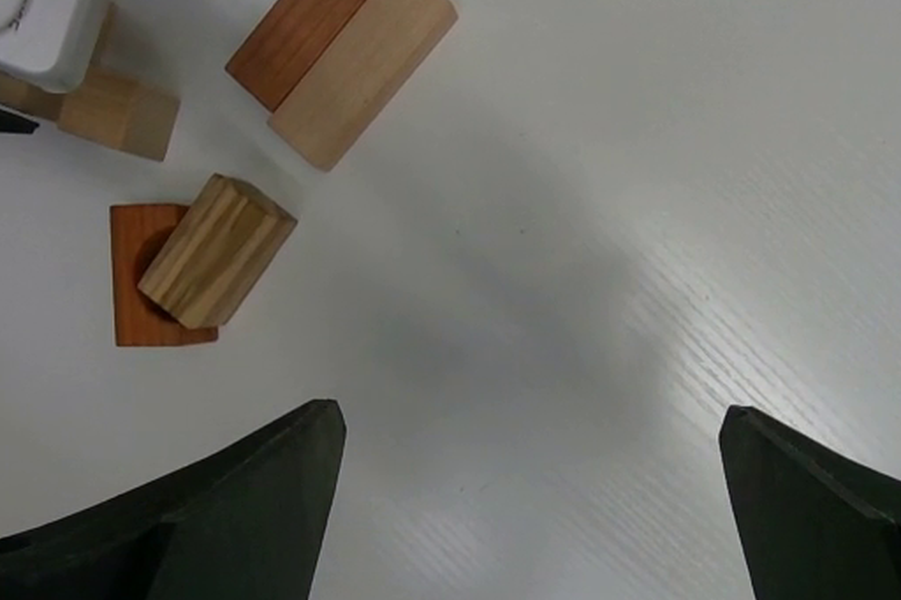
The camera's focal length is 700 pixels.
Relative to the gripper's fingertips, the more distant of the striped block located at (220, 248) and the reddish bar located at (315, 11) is the reddish bar.
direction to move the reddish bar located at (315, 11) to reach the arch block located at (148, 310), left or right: left
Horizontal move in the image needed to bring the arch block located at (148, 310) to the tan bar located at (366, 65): right.
